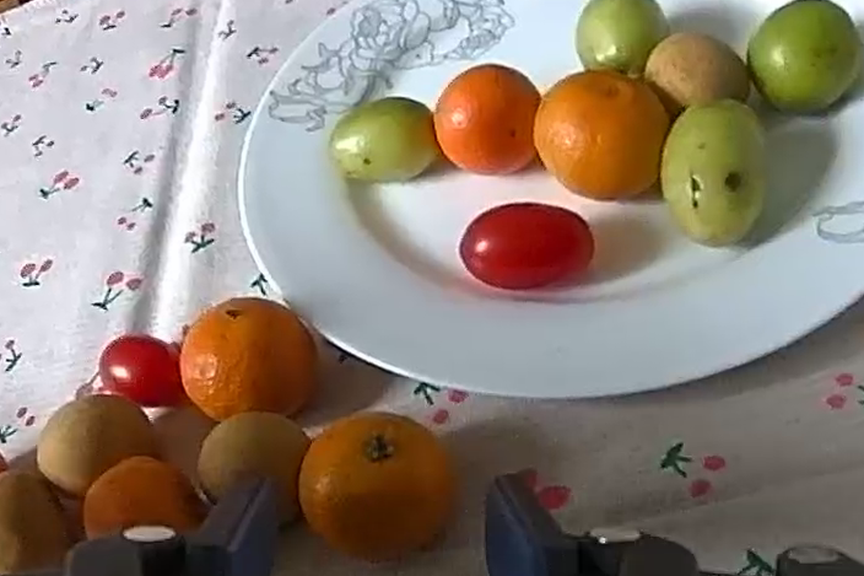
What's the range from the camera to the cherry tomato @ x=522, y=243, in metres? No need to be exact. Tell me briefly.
Along the camera's viewing axis, the cherry tomato @ x=522, y=243 is 0.21 metres out.
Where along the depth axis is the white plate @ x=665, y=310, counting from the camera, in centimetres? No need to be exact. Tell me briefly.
Seen from the camera, the white plate @ x=665, y=310 lies at a depth of 20 centimetres.
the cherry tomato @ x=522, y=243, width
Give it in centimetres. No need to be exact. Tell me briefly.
A grasp on the cherry tomato @ x=522, y=243 requires a jaw opening of about 2 centimetres.
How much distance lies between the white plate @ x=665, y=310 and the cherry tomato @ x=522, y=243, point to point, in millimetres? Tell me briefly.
distance from the white plate @ x=665, y=310 to the cherry tomato @ x=522, y=243 is roughly 37 millimetres
